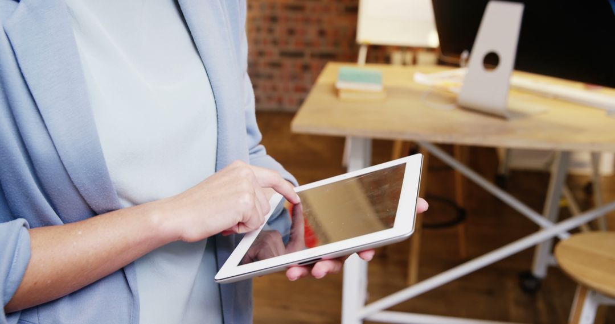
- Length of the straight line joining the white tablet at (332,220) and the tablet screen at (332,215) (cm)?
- Roughly 1.3 cm in a straight line.
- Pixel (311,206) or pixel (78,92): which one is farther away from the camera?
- Pixel (311,206), I'd say.
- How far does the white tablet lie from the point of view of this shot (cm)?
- 84.3 cm or so.
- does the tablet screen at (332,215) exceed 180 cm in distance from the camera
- No.
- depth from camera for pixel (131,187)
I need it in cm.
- Depth: 78.6 cm.
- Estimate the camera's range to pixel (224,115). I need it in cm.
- It's 85.2 cm away.
